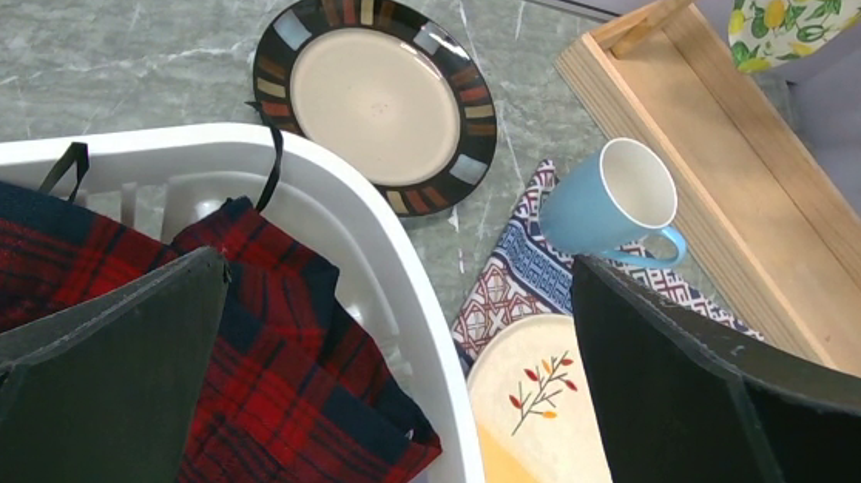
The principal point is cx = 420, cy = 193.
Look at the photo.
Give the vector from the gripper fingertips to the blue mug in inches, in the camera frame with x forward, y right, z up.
(14.5, 5.6, -0.1)
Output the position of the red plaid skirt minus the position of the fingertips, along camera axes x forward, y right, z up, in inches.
(4.2, -1.7, -3.4)
